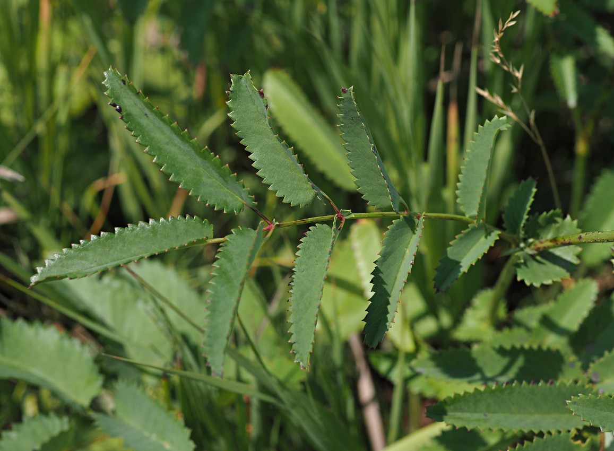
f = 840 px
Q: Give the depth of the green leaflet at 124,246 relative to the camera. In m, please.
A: 0.221
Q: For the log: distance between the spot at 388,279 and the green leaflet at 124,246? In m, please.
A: 0.070
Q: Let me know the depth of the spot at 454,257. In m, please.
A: 0.249
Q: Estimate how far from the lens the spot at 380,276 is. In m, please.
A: 0.226
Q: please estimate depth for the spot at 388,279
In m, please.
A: 0.228
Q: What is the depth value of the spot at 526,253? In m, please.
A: 0.258
